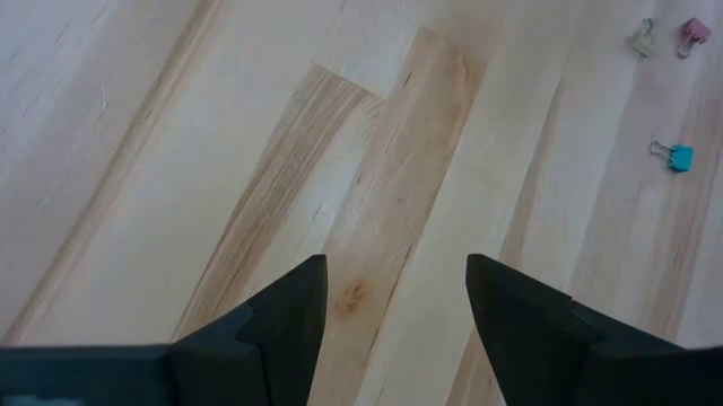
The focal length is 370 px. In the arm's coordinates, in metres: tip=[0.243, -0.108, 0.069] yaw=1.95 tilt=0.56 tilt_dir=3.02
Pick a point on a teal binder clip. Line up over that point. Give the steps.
Teal binder clip: at (678, 157)
Spot straight below the gripper: (345, 265)
Error right in the picture: about 0.204 m
Error up in the picture: about 0.063 m
Picture right, in the arm's axes = (cos(yaw), sin(yaw)) = (cos(1.95), sin(1.95)) = (-0.370, 0.929)
Picture up, in the arm's axes = (-sin(yaw), cos(yaw)) = (-0.929, -0.370)
Move = error right * picture right + error up * picture up = 0.204 * (-0.370, 0.929) + 0.063 * (-0.929, -0.370) = (-0.134, 0.166) m
Target = tip + move = (0.243, -0.108) + (-0.134, 0.166) = (0.109, 0.058) m
Distance to move = sqrt((-0.134)^2 + 0.166^2) = 0.213 m
Lined up before the move (within 0.02 m)? 0.213 >= 0.02, so no
